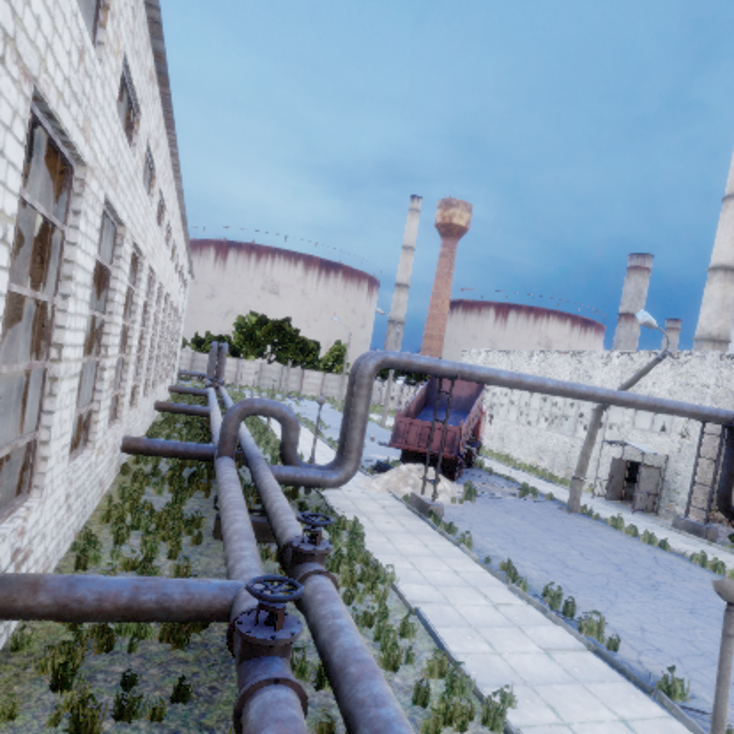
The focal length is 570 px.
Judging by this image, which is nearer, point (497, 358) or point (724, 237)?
point (497, 358)

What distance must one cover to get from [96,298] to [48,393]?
5.43 metres

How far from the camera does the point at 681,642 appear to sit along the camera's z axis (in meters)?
11.1

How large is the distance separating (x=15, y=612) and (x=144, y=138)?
1127 cm

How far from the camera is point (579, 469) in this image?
23.5m

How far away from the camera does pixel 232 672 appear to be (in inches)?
311

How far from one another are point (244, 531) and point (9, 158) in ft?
22.6

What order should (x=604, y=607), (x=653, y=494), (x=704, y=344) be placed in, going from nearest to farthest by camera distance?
(x=604, y=607) → (x=653, y=494) → (x=704, y=344)

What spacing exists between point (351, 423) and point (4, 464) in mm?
9995

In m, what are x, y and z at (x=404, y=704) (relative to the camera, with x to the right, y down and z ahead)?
(0.53, 4.77, 7.63)

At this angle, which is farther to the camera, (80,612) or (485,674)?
(485,674)

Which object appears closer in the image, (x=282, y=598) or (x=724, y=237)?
(x=282, y=598)

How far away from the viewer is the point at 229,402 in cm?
3695

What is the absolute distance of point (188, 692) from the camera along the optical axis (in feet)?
23.4

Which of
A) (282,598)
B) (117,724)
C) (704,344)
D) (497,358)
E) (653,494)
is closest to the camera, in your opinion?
(282,598)

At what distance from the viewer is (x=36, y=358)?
947cm

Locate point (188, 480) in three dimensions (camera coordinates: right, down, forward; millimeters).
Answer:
(-5818, 3799, 18760)

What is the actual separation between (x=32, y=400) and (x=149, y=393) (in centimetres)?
1790

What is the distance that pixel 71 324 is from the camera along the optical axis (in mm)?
9404

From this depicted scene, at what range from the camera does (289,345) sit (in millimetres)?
77124

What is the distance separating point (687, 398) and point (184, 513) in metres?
22.5

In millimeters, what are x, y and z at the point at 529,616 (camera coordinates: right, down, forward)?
(3455, 5295, 11441)

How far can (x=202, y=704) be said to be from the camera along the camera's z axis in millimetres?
7084
